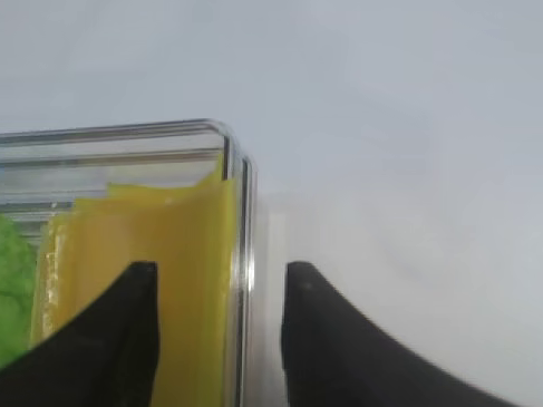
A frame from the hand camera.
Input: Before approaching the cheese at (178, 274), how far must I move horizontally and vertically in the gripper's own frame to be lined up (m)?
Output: Move 0.013 m to the left and 0.022 m down.
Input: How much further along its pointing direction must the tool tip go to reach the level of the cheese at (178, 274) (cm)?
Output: About 5.0 cm.
